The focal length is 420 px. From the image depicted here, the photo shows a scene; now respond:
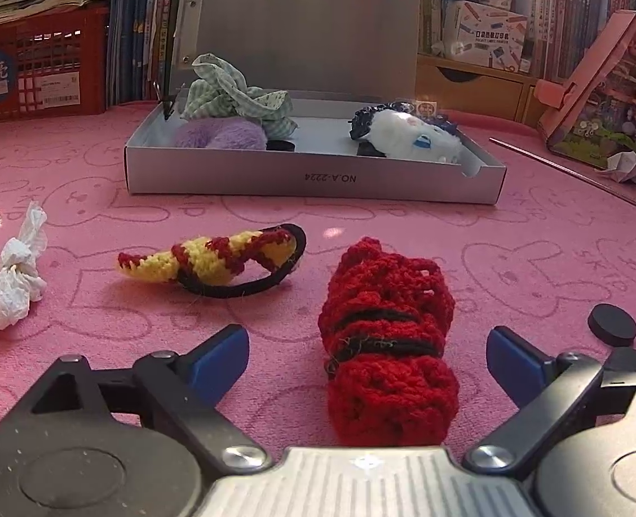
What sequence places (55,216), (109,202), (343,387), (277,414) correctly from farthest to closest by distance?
(109,202) → (55,216) → (277,414) → (343,387)

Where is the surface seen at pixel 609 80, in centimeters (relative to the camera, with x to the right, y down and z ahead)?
(39.8, -24.4, 44.2)

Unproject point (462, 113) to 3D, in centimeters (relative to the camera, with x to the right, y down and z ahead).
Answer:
(21.0, -21.4, 57.3)

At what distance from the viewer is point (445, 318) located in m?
0.149

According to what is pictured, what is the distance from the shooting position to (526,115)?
593mm

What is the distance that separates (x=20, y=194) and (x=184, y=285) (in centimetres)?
19.9

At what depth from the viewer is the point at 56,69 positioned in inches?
16.96

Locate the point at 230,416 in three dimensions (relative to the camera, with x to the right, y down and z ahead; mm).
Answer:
(-34, 60, 150)

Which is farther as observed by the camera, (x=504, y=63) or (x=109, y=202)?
(x=504, y=63)

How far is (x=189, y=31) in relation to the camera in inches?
17.90

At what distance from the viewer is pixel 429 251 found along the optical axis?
25.9 centimetres

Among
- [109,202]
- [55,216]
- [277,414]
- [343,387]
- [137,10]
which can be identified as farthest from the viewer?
[137,10]

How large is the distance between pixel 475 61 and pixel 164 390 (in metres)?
0.627

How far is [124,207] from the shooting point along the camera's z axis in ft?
0.893

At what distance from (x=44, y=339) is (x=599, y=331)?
0.948 feet

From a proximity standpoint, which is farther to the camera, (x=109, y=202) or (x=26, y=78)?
(x=26, y=78)

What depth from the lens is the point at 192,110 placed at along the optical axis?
353 millimetres

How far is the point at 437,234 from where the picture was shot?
280 millimetres

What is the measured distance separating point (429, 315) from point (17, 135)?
498 millimetres

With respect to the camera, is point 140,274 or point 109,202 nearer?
point 140,274

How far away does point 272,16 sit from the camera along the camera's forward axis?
0.469 meters

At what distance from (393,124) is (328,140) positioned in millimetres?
95

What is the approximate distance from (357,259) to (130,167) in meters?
0.200
